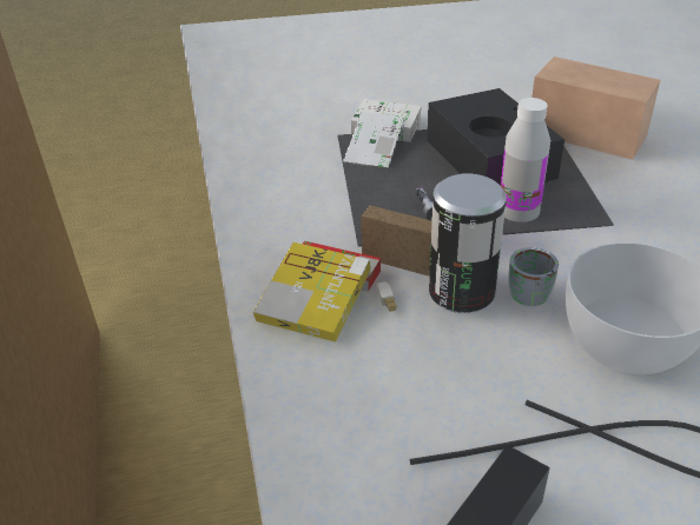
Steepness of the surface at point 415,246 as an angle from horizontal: 90 degrees
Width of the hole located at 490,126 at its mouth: 52 millimetres
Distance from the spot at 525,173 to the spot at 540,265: 114 millimetres
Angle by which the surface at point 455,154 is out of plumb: 0 degrees
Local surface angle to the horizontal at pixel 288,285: 12 degrees
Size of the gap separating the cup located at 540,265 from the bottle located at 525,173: 98 millimetres
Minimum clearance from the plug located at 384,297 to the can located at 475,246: 35 millimetres
